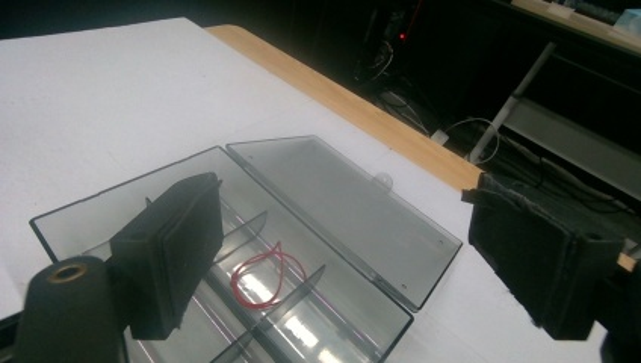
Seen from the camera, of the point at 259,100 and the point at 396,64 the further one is the point at 396,64.
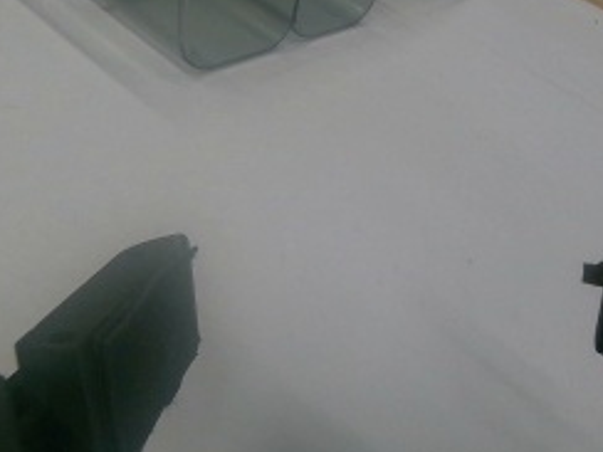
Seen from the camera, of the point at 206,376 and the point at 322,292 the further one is the point at 322,292.
